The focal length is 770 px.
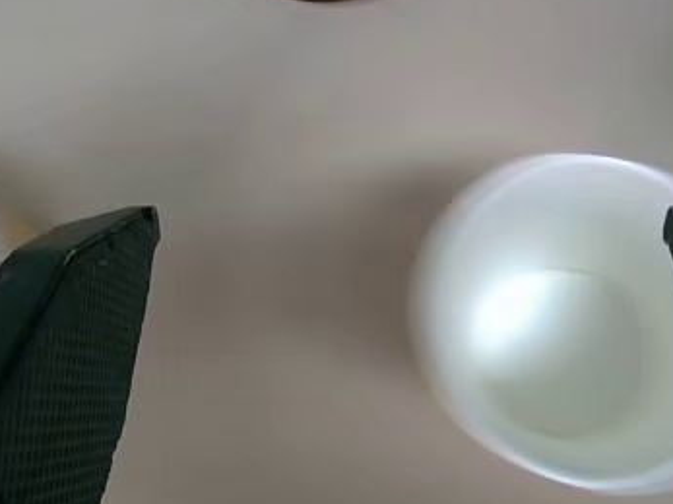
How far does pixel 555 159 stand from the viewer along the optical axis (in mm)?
184

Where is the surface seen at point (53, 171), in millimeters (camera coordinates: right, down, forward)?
(-114, -32, 304)

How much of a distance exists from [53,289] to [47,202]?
246 mm

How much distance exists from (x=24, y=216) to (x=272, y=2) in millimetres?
131

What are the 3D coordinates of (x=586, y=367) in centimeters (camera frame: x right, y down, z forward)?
(8.0, 3.6, 24.9)

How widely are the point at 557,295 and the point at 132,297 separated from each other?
0.619 feet

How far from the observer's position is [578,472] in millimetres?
166

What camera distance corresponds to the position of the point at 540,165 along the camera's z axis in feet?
0.610

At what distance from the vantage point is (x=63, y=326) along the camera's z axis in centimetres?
7.3

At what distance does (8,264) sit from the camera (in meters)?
0.078

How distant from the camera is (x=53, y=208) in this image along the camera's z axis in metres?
0.299

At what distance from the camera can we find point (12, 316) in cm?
6.9

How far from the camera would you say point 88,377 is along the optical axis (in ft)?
0.260

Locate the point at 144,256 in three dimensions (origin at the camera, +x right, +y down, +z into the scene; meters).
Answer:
(-0.025, 0.001, 0.099)

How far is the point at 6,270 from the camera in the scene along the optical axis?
0.077 m
